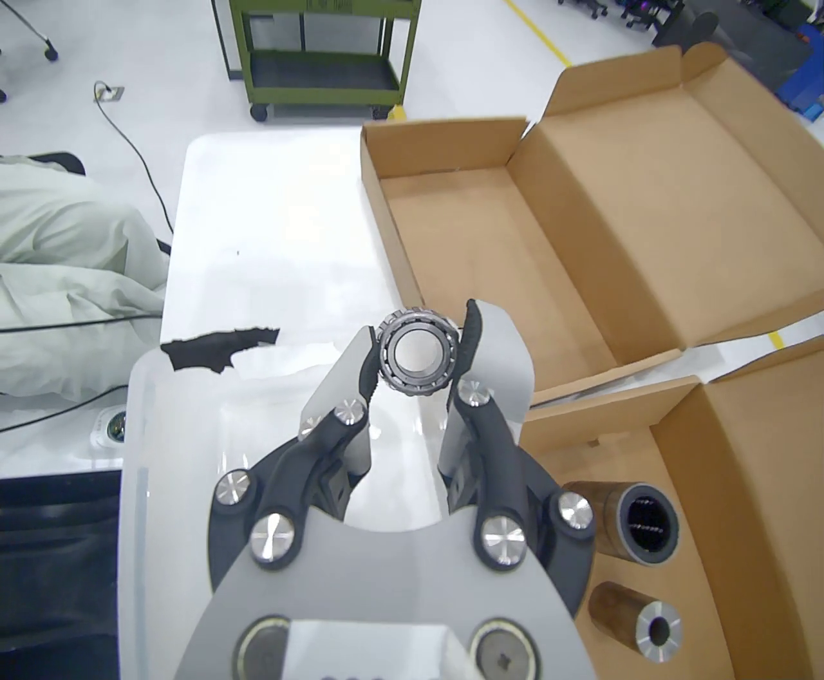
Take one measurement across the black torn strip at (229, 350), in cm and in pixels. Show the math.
Physical size ≈ 6.5 cm
Endpoints: (170, 362), (275, 341)
Size in the image = √((275 - 170)² + (362 - 341)²) = 107 px
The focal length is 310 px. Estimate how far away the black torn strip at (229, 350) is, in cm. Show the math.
Depth = focal length × physical size / size in the image = 310 × 6.5 / 107 = 18.8 cm
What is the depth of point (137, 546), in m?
0.136
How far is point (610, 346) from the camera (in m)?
0.315
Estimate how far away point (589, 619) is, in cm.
21.4
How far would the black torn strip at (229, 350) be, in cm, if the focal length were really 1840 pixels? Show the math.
Depth = focal length × physical size / size in the image = 1840 × 6.5 / 107 = 111.8 cm
